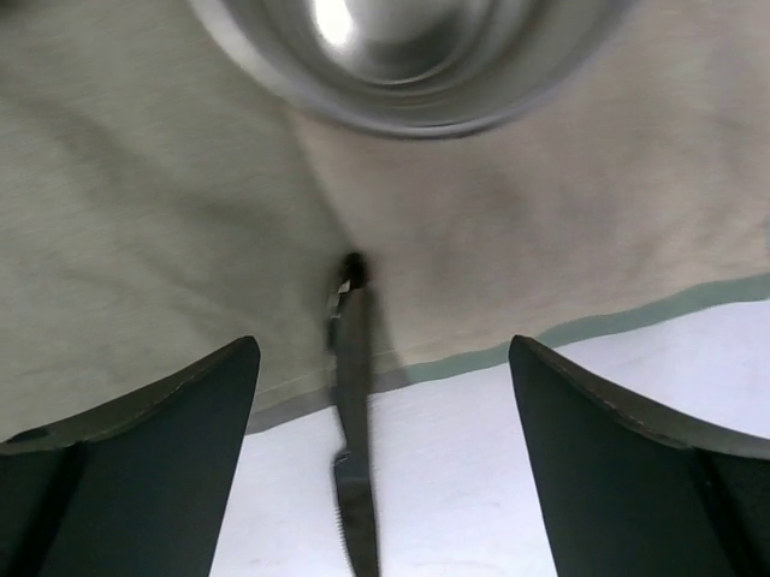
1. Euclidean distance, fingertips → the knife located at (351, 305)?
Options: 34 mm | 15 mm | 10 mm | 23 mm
34 mm
